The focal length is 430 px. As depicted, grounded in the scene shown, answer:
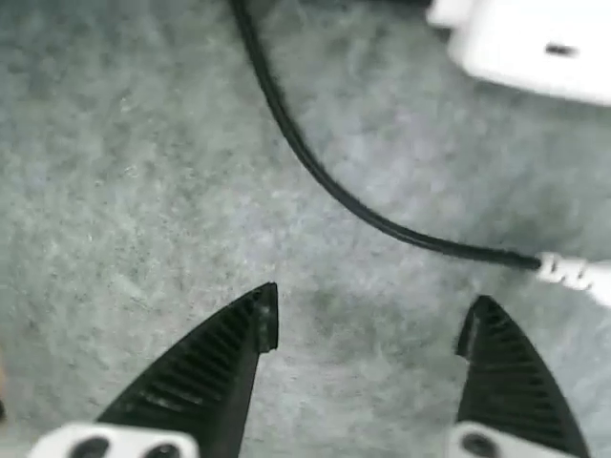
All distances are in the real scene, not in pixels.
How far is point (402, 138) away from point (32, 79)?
109 mm

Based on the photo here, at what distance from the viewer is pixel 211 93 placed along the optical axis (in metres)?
0.126

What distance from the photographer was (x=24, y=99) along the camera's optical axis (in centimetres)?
12.6

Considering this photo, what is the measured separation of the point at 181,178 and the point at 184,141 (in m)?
0.013

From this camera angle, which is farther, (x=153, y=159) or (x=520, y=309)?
(x=520, y=309)

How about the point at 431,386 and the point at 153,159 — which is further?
the point at 431,386

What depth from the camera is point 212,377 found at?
0.092 meters

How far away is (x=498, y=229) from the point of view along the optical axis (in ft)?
0.488

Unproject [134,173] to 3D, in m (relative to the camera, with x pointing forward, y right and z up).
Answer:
(0.138, -0.053, 0.016)

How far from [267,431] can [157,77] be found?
15.5 centimetres

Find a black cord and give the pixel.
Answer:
(314, 167)

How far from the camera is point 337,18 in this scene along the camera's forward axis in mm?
116

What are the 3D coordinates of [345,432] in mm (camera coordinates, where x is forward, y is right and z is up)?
(196, 20, -94)

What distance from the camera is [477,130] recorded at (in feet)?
0.435

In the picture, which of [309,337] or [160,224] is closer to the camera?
[160,224]

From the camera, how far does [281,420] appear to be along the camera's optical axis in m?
0.192

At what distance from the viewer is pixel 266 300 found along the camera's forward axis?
0.115 m
